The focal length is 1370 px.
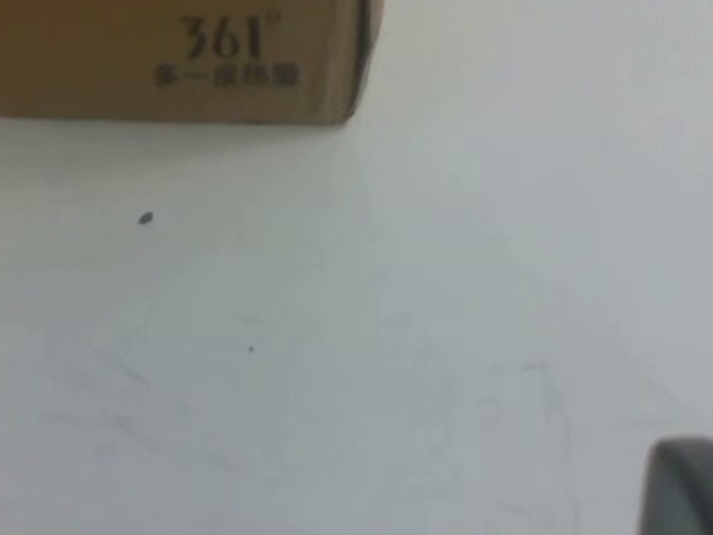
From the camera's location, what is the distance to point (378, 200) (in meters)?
0.314

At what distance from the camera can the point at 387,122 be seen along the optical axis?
1.100ft

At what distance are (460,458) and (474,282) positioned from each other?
0.048 metres

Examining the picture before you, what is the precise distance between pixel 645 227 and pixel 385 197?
0.056 m

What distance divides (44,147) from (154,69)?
0.035 metres

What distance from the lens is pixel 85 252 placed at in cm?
30.5

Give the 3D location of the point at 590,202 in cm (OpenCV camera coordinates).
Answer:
(5.1, -1.4, 31.1)

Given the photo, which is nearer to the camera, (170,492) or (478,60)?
(170,492)

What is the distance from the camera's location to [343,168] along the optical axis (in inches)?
12.73

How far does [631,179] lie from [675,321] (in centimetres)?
4.5

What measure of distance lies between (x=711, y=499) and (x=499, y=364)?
17.1 cm

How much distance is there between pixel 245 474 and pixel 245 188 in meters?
0.085

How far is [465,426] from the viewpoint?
0.866ft

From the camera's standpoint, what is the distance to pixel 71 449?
26.2 centimetres

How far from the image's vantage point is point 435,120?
335mm

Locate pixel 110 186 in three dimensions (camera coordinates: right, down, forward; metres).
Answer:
(-0.058, -0.019, 0.322)

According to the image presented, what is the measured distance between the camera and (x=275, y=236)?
306mm

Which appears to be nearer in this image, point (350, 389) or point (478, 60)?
point (350, 389)

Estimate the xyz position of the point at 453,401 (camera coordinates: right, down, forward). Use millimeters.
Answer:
(19, 26, 269)

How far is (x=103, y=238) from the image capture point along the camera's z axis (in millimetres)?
308
